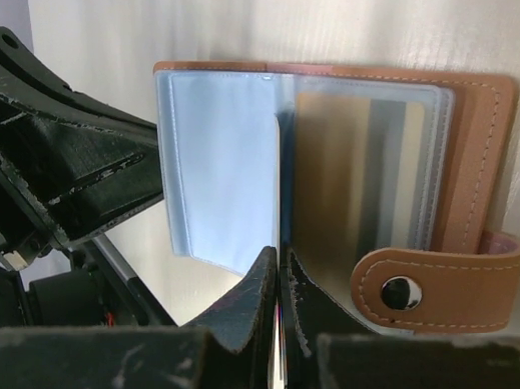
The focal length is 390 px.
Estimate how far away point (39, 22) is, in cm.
46.4
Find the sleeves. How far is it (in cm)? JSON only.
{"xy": [220, 177], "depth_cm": 17.6}
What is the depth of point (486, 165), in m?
0.10
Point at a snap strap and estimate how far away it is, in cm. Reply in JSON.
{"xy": [441, 289], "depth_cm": 9.7}
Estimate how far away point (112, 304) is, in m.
0.38
